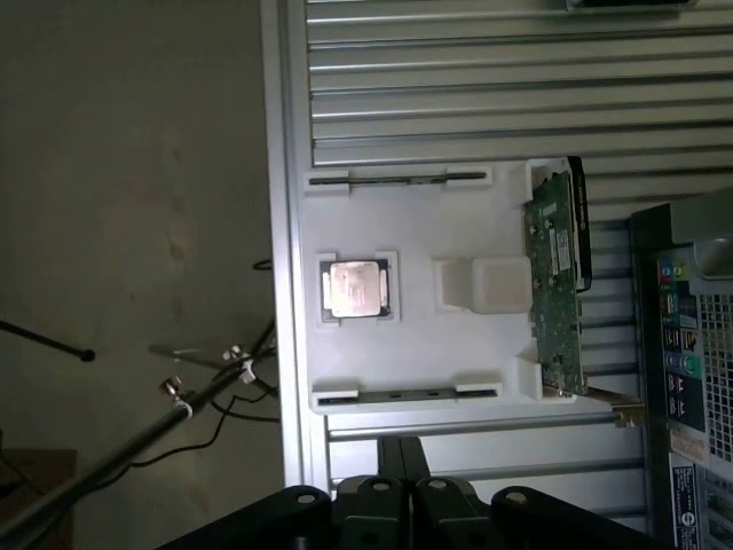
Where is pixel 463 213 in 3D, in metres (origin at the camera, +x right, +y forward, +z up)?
(0.079, 0.363, 0.054)

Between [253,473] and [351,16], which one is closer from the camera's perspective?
[351,16]

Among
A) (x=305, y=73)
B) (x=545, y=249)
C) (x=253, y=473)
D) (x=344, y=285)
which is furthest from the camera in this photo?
(x=253, y=473)

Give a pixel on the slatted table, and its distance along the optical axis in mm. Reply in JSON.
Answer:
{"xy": [481, 69], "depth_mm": 376}

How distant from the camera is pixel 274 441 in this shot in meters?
1.220

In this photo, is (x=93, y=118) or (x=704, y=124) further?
(x=93, y=118)

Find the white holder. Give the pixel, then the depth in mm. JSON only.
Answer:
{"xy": [458, 355], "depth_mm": 361}

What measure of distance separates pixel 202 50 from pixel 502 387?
128.6cm

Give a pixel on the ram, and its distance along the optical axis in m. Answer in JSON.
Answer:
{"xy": [407, 395], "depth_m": 0.348}

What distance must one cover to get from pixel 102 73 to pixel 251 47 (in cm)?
43.3

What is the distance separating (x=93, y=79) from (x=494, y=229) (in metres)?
1.363

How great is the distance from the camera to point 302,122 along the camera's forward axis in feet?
1.221

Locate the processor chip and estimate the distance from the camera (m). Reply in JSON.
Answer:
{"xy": [355, 287], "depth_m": 0.348}

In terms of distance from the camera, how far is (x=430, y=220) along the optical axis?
363mm

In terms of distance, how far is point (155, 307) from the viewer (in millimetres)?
1236

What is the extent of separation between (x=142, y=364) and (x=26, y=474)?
0.415 meters

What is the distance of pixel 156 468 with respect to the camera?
1.233m

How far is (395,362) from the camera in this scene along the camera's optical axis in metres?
0.361

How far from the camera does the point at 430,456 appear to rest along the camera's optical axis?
370 millimetres

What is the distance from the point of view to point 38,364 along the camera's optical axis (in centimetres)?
124.0

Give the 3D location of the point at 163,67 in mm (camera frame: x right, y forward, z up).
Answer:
(-570, 1258, 601)
